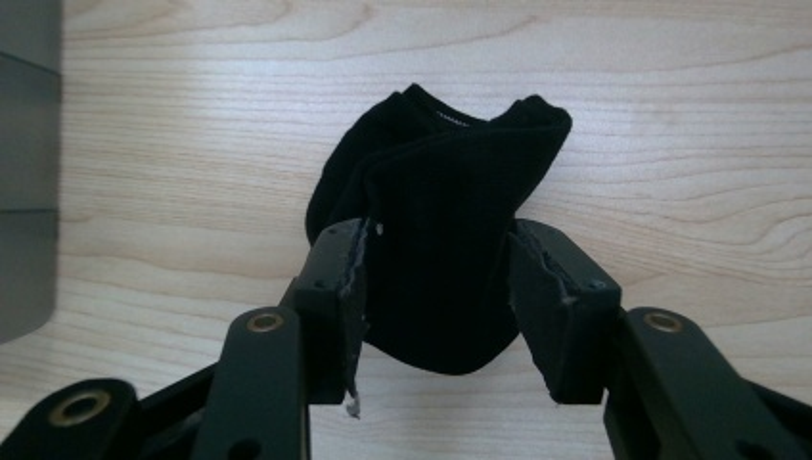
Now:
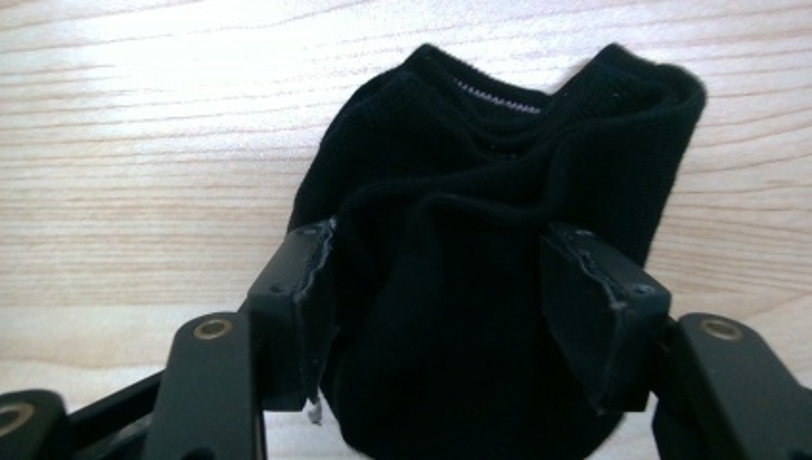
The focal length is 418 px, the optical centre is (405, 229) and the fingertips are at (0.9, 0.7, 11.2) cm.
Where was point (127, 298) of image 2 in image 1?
[203, 223]
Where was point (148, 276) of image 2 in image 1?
[220, 210]
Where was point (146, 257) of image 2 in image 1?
[221, 197]
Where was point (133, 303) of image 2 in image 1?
[206, 227]
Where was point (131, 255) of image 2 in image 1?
[211, 195]
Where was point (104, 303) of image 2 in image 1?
[187, 225]
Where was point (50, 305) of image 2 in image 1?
[152, 222]
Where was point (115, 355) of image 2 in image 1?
[188, 262]
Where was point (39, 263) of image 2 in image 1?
[151, 193]
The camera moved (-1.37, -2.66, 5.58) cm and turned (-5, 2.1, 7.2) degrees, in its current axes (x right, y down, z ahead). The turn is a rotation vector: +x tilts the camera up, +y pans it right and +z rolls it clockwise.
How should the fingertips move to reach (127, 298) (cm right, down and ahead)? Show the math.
In image 1: (203, 223)
Lens distortion: small
Without the rotation = (203, 223) rotated by (5, -2.1, -7.2) degrees = (182, 213)
Shift in y = 213 - 298 = -85 px
Pixels from centre = 213 - 229 = -16 px
Depth = (focal length · move down - pixels from centre · move ahead) / shift = (418 · (-2.66) - (-16) · 5.58) / (-85) = (-1111.88 - (-89.28)) / (-85) = -1022.6 / (-85) = 12.0 cm
Right of the camera = (x - centre x) · depth / focal length = (127 - 405) · 12.0 / 418 = -8.0 cm
Down from the camera = (y - centre y) · depth / focal length = (298 - 229) · 12.0 / 418 = 2.0 cm
From the fingertips = (right, down, depth) - fingertips = (-8.0, 2.0, 12.0) - (0.9, 0.7, 11.2) = (-8.9, 1.3, 0.8) cm
Between the fingers? no
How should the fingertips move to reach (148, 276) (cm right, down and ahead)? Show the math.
In image 1: (220, 210)
Lens distortion: small
Without the rotation = (220, 210) rotated by (5, -2.1, -7.2) degrees = (197, 198)
Shift in y = 198 - 276 = -78 px
Pixels from centre = 198 - 229 = -31 px
Depth = (focal length · move down - pixels from centre · move ahead) / shift = (418 · (-2.66) - (-31) · 5.58) / (-78) = (-1111.88 - (-172.98)) / (-78) = -938.9 / (-78) = 12.0 cm
Right of the camera = (x - centre x) · depth / focal length = (148 - 405) · 12.0 / 418 = -7.4 cm
Down from the camera = (y - centre y) · depth / focal length = (276 - 229) · 12.0 / 418 = 1.3 cm
From the fingertips = (right, down, depth) - fingertips = (-7.4, 1.3, 12.0) - (0.9, 0.7, 11.2) = (-8.3, 0.6, 0.8) cm
Between the fingers? no
